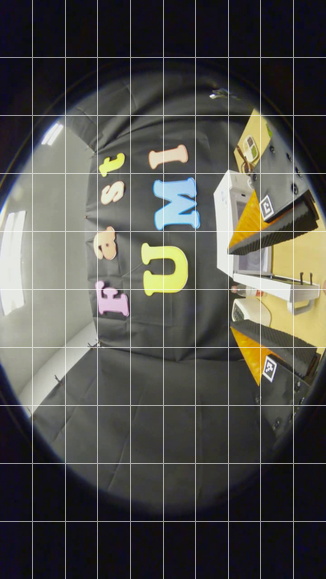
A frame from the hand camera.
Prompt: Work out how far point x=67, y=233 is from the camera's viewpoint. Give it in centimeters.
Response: 186.3

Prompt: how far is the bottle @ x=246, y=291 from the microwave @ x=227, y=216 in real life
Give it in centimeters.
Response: 35.0

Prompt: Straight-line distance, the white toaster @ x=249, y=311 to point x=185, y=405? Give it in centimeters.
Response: 64.2

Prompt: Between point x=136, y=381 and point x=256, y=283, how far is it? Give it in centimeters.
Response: 97.8

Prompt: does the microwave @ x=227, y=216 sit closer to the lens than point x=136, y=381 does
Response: Yes.

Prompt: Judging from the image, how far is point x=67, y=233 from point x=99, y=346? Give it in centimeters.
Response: 207.2

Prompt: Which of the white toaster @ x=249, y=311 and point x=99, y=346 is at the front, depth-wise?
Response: white toaster @ x=249, y=311

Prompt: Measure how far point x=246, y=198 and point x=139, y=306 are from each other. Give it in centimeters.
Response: 99.8

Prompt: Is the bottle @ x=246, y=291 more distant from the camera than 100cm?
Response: No.

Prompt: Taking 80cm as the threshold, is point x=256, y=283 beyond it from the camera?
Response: No.

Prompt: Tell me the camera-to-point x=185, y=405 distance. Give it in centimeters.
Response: 62.0

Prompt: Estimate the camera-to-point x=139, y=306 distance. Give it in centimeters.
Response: 105.2

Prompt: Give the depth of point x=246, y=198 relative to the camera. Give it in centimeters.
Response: 40.3

